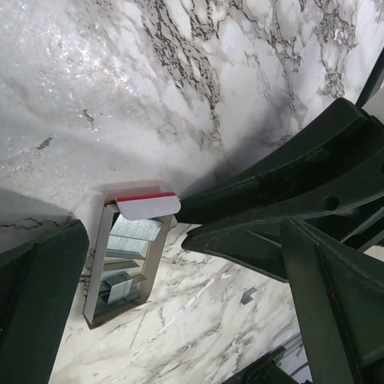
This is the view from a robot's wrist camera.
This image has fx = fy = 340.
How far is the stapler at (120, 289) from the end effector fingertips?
2.5 inches.

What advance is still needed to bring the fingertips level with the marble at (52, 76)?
0.8 inches.

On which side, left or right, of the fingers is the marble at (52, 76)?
Left.

